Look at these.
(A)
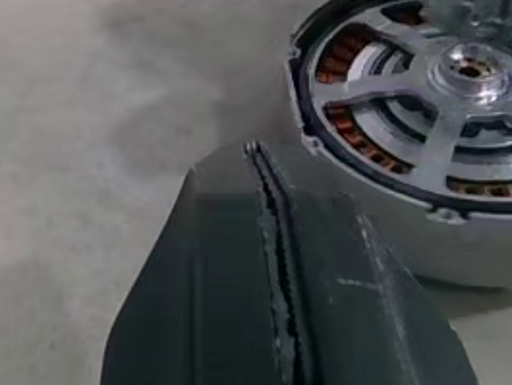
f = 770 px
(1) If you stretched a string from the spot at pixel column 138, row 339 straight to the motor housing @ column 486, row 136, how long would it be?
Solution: 11.7 cm
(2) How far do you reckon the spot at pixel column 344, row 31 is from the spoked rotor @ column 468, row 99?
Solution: 3.6 cm
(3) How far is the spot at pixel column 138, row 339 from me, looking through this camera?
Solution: 7.0 cm
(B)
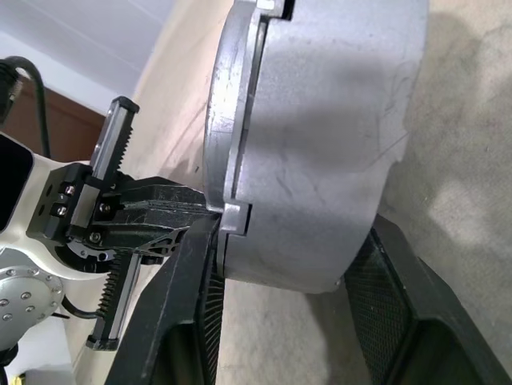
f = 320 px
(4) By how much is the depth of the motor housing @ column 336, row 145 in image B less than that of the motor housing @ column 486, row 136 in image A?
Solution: 10.6 cm
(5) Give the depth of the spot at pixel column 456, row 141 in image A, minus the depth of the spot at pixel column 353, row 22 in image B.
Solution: 10.3 cm
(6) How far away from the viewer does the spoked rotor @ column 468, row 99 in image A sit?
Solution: 16.9 cm
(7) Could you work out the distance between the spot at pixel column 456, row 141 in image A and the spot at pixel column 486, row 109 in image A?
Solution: 1.1 cm
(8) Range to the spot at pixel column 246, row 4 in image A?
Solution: 23.5 cm
